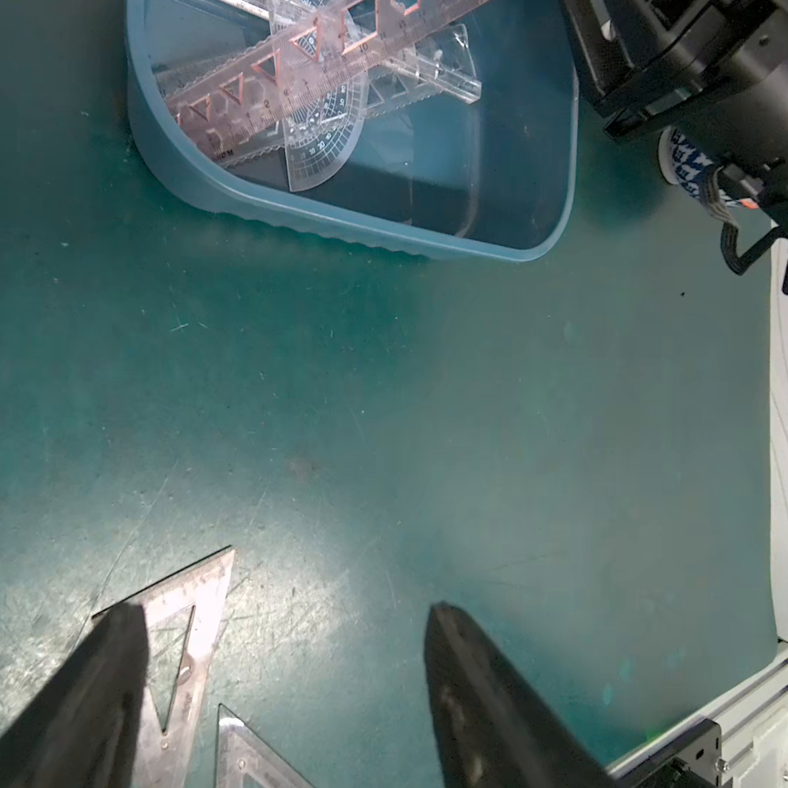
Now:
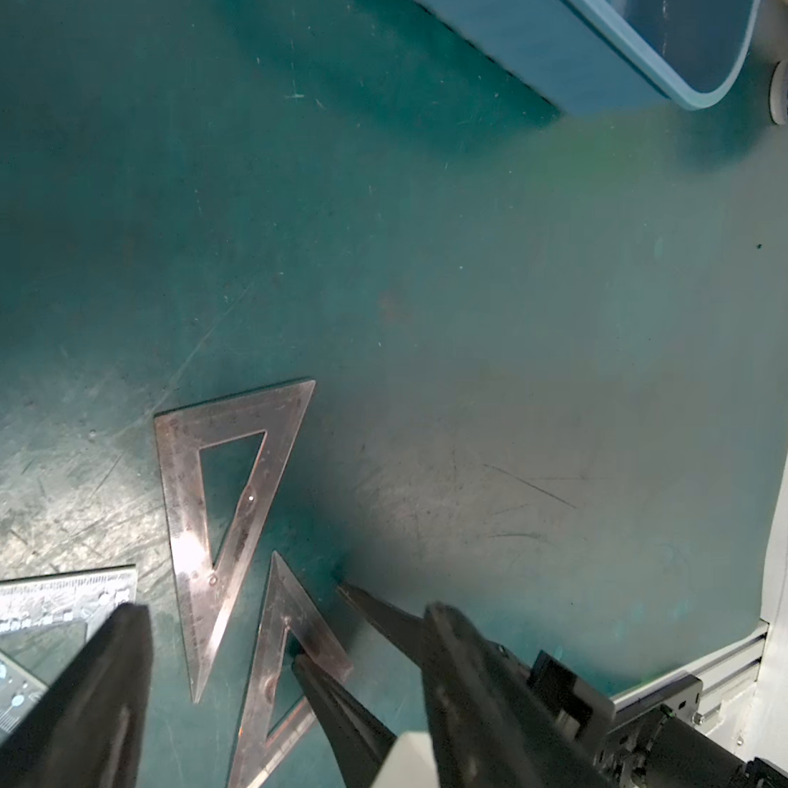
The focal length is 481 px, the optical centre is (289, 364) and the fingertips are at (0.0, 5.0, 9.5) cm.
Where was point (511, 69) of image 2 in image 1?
[374, 246]
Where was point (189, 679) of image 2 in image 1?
out of view
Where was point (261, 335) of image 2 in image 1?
[180, 523]
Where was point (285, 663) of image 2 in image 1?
out of view
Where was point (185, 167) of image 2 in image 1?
[91, 412]
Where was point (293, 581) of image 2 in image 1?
[242, 728]
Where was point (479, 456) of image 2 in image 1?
[418, 568]
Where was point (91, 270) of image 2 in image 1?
[22, 516]
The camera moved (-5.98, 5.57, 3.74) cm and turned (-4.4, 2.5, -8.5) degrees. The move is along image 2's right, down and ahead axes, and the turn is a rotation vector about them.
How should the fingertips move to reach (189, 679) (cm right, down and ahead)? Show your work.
Same point in image 1: out of view, so can't triangulate
Estimated depth ≈ 19.9 cm
Right of the camera ≈ -4.2 cm
Down from the camera ≈ 12.2 cm
From the fingertips = (right, down, depth) − fingertips = (-4.2, 12.2, 19.9) − (0.0, 5.0, 9.5) = (-4.2, 7.2, 10.4) cm
Between the fingers? no
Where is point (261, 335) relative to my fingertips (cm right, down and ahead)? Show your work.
Same point in image 1: (180, 523)
Lens distortion: small, but non-square pixels can throw off triangulation
Estimated depth ≈ 19.4 cm
Right of the camera = (x − centre x) × depth / focal length = (261 − 289) × 19.4 / 481 = -1.1 cm
Down from the camera = (y − centre y) × depth / focal length = (335 − 364) × 19.4 / 481 = -1.2 cm
From the fingertips = (right, down, depth) − fingertips = (-1.1, -1.2, 19.4) − (0.0, 5.0, 9.5) = (-1.1, -6.2, 9.9) cm
Between the fingers? no
